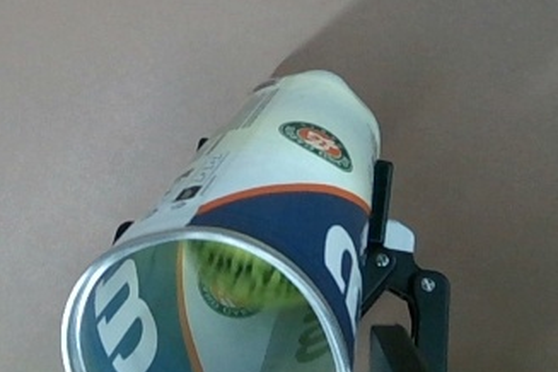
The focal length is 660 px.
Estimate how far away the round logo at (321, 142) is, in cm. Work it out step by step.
Actual size ~ 2.3 cm
Endpoints: (286, 123), (350, 158)
Size in pixels = sqrt((350 - 286)**2 + (158 - 123)**2) = 73 px
Depth = focal length * actual size / size in pixels = 660 * 2.3 / 73 = 20.8 cm
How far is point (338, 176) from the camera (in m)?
0.193
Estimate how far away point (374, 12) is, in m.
0.328
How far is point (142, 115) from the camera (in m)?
0.363
